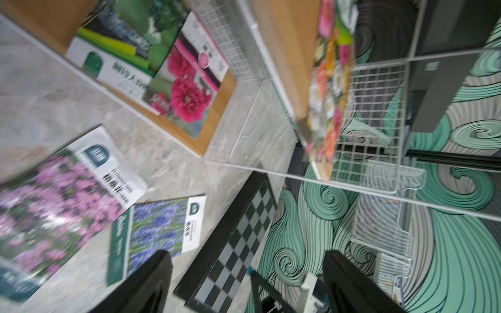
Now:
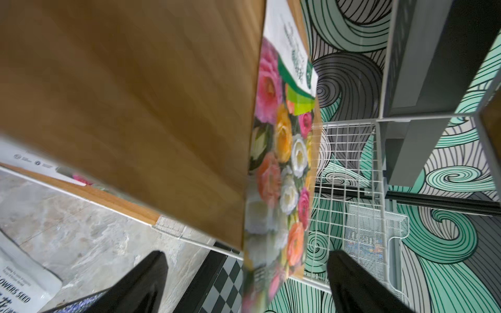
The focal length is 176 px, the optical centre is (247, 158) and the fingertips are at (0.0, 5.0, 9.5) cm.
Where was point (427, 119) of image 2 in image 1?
[457, 55]
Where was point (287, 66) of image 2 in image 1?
out of view
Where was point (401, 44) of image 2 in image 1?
out of view
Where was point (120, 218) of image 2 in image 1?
[179, 147]
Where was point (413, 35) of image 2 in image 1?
out of view
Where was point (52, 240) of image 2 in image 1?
[140, 154]
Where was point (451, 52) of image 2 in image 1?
out of view
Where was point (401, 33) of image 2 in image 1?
out of view
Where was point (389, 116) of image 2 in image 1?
[421, 55]
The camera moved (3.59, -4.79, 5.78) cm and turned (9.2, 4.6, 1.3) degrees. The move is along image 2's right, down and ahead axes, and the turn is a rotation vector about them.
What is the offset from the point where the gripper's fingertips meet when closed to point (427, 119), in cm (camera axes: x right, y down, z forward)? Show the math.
Match in image 1: (457, 55)
Lens distortion: small, but non-square pixels can throw off triangulation
Estimated depth ~ 20.7 cm
Right of the camera ~ 21.3 cm
Down from the camera ~ -4.4 cm
Offset = (right, down, depth) - fingertips = (21.3, -4.4, 20.7) - (0.0, 5.0, 9.5) = (21.3, -9.4, 11.2) cm
Between the fingers? no
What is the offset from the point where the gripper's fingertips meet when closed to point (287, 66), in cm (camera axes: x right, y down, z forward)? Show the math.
Match in image 1: out of view, so can't triangulate
Estimated depth ~ 12.1 cm
Right of the camera ~ 2.8 cm
Down from the camera ~ -6.0 cm
Offset = (right, down, depth) - fingertips = (2.8, -6.0, 12.1) - (0.0, 5.0, 9.5) = (2.8, -11.0, 2.6) cm
Between the fingers? no
